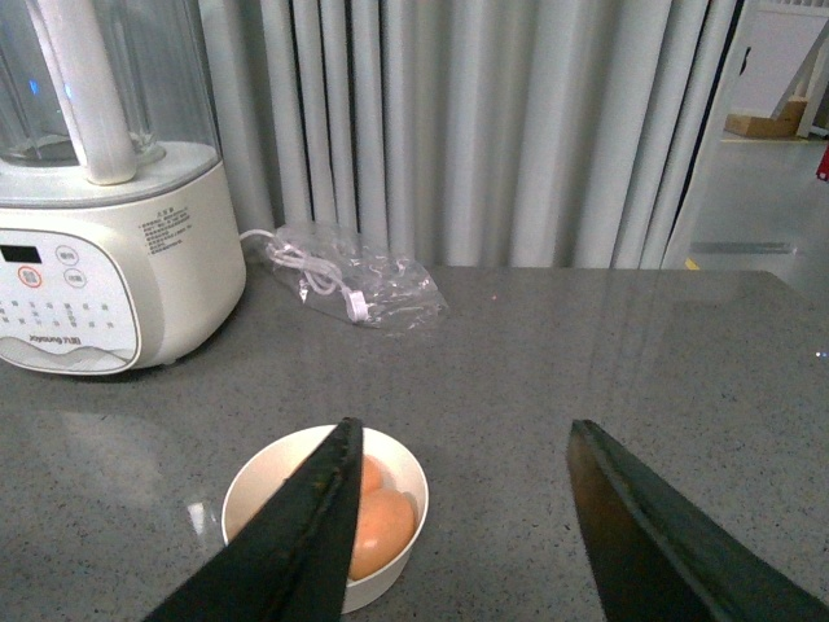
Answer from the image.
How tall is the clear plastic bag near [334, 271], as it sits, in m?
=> 0.057 m
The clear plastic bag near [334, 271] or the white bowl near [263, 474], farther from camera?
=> The clear plastic bag
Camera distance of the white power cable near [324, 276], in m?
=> 0.597 m
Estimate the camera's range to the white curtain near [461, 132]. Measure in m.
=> 0.611 m
